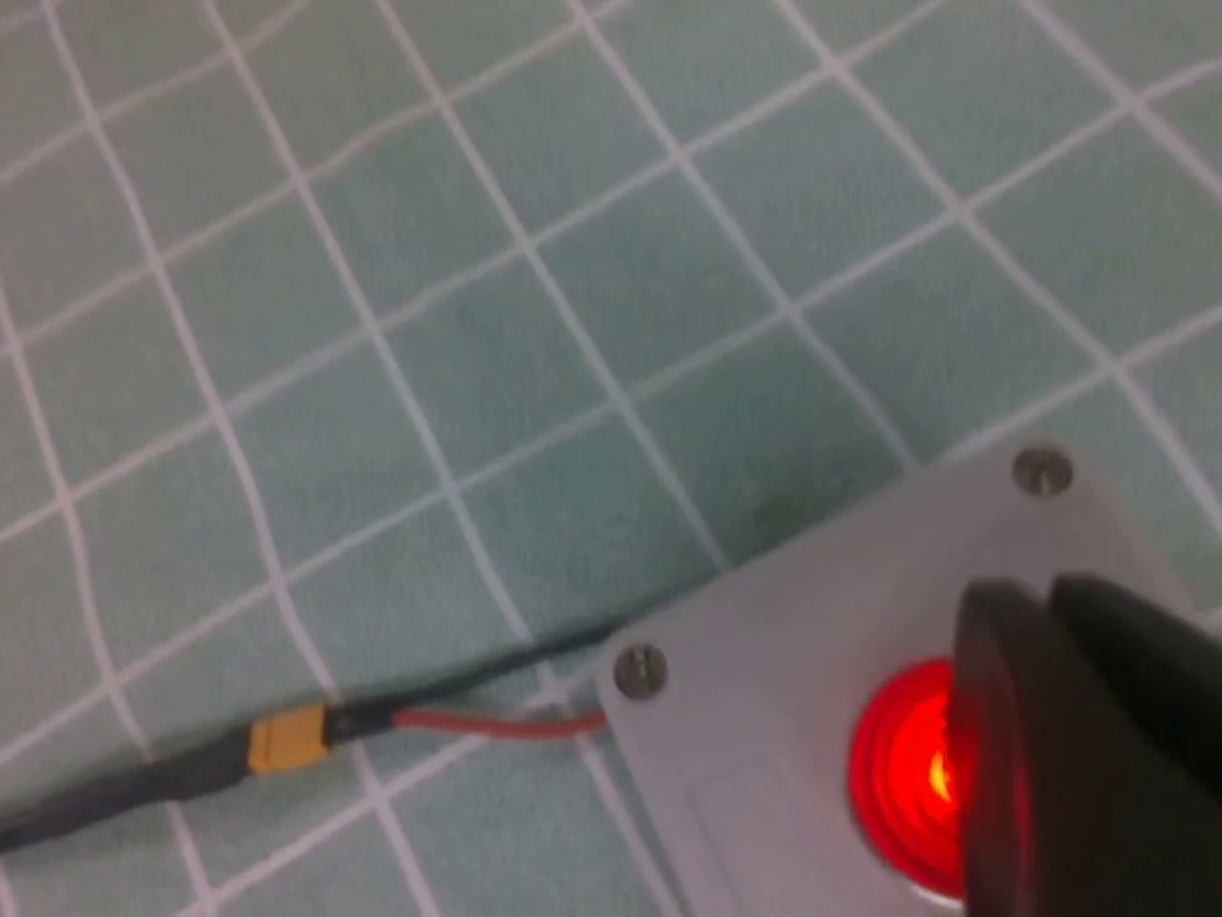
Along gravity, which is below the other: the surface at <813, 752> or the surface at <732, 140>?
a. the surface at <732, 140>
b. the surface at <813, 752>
a
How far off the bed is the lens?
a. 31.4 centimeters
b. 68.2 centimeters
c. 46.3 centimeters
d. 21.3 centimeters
d
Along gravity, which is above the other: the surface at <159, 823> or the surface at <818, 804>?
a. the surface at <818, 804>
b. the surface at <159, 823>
a
